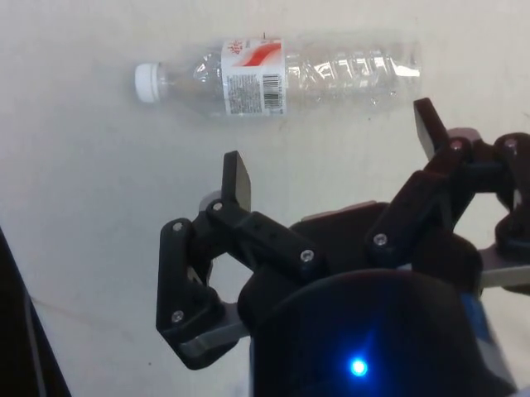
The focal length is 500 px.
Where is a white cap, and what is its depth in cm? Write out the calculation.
Location: (146, 74)
Endpoints: (147, 63), (147, 102)
Apparent span = 102 − 63 = 39 px
Actual span ≈ 3.1 cm
Depth = focal length × actual span ÷ apparent span = 500 × 3.1 ÷ 39 = 39.7 cm
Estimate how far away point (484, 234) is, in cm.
55.1
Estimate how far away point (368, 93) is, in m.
0.394
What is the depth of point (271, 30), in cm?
42.4
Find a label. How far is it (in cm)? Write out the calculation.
Location: (252, 62)
Endpoints: (253, 39), (253, 114)
Apparent span = 114 − 39 = 75 px
Actual span ≈ 5.8 cm
Depth = focal length × actual span ÷ apparent span = 500 × 5.8 ÷ 75 = 38.7 cm
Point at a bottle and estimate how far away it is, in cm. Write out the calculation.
Location: (243, 76)
Endpoints: (135, 82), (419, 70)
Apparent span = √((419 − 135)² + (82 − 70)²) = 284 px
Actual span ≈ 22.6 cm
Depth = focal length × actual span ÷ apparent span = 500 × 22.6 ÷ 284 = 39.8 cm
